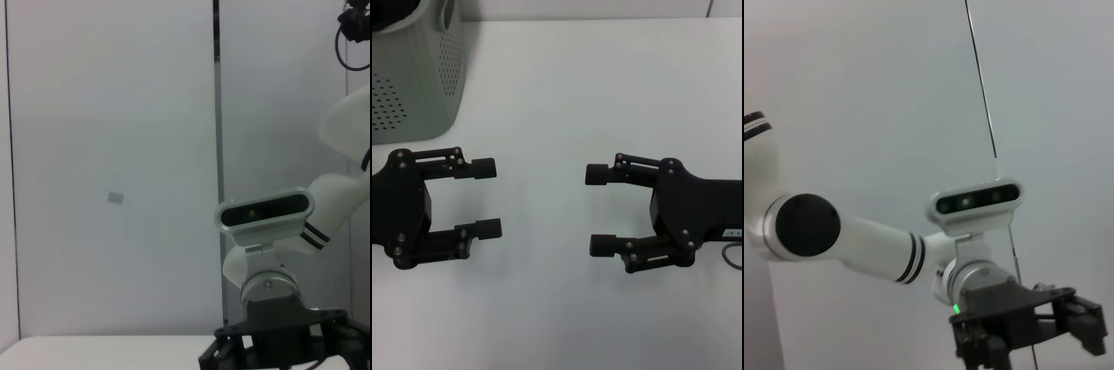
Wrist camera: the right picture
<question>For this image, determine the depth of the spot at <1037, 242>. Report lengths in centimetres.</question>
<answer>74.4 cm</answer>
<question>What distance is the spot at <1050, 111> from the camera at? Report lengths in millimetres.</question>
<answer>757 mm</answer>
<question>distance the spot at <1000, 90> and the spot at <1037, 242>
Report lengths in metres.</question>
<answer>0.257 m</answer>
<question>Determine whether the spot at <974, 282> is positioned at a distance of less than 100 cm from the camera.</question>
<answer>yes</answer>
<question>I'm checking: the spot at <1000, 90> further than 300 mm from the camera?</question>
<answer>yes</answer>
